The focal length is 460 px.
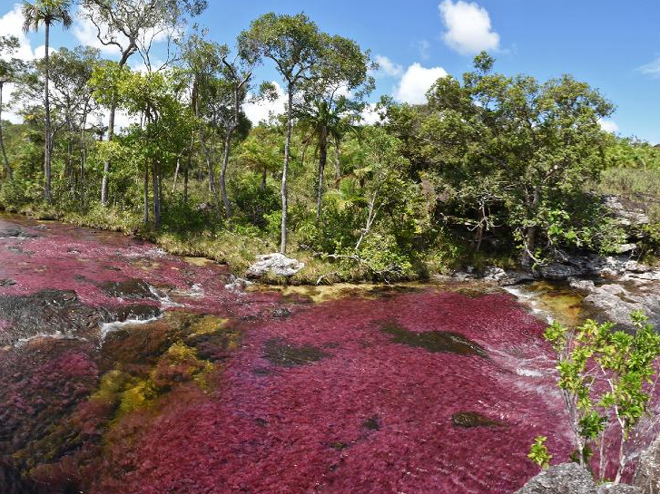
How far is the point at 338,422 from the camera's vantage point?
32.5ft

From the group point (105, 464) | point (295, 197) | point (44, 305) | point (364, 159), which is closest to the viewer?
point (105, 464)

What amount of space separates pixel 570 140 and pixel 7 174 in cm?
4250

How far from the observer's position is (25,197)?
3330cm

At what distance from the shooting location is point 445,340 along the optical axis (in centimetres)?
1533

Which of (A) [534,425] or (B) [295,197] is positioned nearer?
(A) [534,425]

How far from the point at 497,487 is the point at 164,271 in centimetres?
1567

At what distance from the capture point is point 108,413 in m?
8.98

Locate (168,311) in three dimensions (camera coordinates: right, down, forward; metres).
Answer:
(-5.53, 2.19, 15.12)

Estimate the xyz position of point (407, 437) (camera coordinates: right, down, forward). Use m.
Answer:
(1.43, 3.75, 9.68)

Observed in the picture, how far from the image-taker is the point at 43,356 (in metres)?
10.6

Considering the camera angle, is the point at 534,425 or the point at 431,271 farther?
the point at 431,271

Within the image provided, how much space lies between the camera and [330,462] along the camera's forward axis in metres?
8.58

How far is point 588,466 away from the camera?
26.1ft

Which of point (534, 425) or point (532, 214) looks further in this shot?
point (532, 214)

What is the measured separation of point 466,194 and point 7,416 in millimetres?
21990

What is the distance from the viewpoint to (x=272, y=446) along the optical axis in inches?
348

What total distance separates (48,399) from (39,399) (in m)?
0.18

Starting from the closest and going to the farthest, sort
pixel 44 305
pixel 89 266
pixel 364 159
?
pixel 44 305, pixel 89 266, pixel 364 159

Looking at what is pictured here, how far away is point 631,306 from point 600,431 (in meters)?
13.8

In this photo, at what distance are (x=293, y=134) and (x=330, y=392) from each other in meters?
30.8

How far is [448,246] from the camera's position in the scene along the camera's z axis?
25.6 metres

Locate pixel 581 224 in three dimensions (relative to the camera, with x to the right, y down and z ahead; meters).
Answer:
(11.98, -1.17, 25.30)
